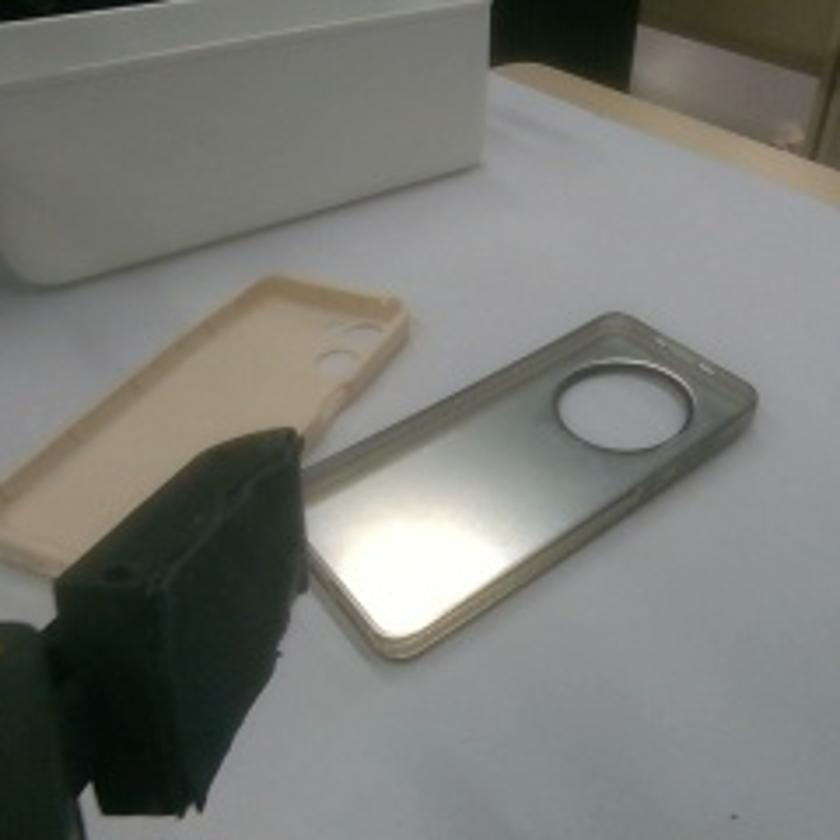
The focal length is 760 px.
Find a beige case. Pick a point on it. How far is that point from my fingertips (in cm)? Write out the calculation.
Where the fingertips would meet: at (580, 464), depth ≈ 11.2 cm
Beige case: at (267, 369), depth ≈ 31.2 cm
Forward = object depth − fingertip depth = 31.2 − 11.2 = 20.0 cm
Right of the fingertips ≈ -11.2 cm
Down from the fingertips ≈ -2.7 cm
Distance = √(forward² + right² + down²) = √(20.0² + (-11.2)² + (-2.7)²) = 23.1 cm
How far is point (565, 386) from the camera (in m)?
0.305
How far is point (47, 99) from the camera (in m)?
0.311
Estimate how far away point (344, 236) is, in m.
0.400
